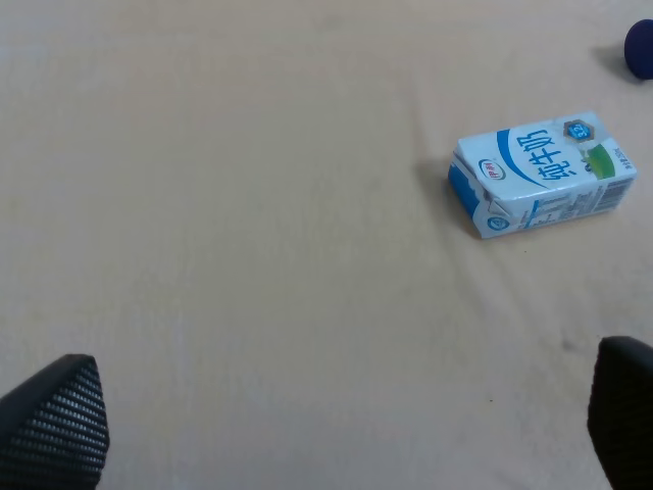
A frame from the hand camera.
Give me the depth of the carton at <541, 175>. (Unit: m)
Roughly 0.421 m
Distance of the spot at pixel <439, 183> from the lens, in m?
Roughly 0.472 m
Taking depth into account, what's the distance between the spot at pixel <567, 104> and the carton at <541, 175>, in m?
Roughly 0.136 m
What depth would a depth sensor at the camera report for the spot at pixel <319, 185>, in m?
Roughly 0.468 m
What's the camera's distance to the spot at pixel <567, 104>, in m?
Roughly 0.523 m
